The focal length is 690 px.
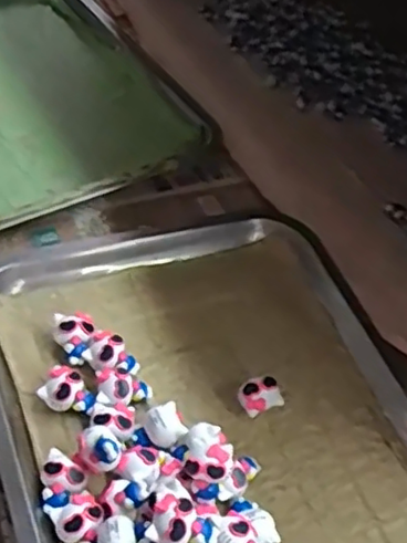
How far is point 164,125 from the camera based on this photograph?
58.8 cm

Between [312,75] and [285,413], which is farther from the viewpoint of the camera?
[312,75]

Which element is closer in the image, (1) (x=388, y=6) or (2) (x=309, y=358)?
(2) (x=309, y=358)

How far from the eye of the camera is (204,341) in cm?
46.5

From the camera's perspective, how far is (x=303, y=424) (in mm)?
433

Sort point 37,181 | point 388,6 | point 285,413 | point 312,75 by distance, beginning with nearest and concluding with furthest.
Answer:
point 285,413, point 37,181, point 312,75, point 388,6

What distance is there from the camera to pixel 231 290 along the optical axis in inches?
19.43

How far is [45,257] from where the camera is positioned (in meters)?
0.473

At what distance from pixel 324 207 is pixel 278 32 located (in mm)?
228

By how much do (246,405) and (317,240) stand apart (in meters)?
0.160

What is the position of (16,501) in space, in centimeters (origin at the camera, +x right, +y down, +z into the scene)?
(-10.0, 12.2, 35.5)

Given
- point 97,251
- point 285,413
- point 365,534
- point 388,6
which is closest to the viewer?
point 365,534

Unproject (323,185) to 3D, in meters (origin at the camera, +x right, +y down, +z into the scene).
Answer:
(0.097, -0.069, 0.570)

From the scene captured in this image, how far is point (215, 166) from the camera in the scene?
1.896 ft

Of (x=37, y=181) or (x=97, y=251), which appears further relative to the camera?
(x=37, y=181)

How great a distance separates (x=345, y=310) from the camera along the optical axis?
0.488 m

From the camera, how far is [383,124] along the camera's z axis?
63.9 centimetres

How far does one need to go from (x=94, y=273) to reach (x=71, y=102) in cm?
20.4

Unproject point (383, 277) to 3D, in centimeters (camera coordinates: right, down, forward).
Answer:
(13.0, 0.5, 50.6)

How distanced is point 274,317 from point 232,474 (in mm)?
135

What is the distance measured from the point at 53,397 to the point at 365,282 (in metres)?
0.237

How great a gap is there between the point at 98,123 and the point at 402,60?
0.280 meters

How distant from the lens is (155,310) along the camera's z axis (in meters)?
0.475
